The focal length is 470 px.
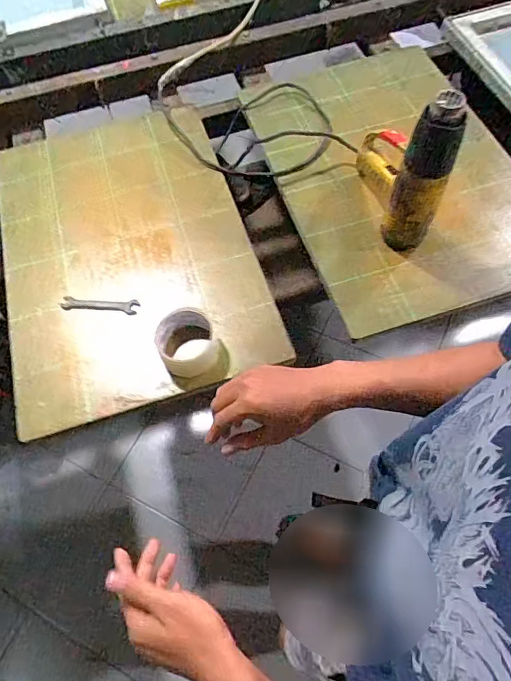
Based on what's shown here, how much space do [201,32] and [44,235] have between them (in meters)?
0.679

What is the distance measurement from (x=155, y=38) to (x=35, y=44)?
25.0 centimetres

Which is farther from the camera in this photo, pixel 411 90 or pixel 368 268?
pixel 411 90

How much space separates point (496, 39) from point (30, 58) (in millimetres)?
981

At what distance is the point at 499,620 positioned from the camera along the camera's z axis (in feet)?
0.782

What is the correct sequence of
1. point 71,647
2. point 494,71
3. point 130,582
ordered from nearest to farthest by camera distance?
1. point 130,582
2. point 494,71
3. point 71,647

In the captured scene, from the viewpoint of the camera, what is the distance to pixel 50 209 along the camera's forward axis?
2.678ft

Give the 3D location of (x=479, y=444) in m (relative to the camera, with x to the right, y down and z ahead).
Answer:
(0.153, 0.071, 0.320)

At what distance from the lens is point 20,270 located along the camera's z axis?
0.748 metres

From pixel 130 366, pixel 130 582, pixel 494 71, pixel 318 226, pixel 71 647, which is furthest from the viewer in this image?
pixel 71 647

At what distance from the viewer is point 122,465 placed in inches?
60.04

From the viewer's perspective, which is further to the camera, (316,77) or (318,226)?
(316,77)

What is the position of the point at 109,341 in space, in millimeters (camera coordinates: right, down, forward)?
(-221, 2, 700)

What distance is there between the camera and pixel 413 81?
911 mm

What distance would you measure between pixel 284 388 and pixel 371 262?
1.113 feet

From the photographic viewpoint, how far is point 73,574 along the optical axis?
153.0 centimetres

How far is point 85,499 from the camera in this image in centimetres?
157.9

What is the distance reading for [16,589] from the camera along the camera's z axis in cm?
146.4

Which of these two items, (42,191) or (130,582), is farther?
(42,191)

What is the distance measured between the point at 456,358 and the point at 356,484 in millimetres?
1090

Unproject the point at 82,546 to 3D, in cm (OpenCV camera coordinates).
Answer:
(-58.7, 70.1, 156.7)

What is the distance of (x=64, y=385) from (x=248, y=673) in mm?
439

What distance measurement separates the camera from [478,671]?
9.58 inches
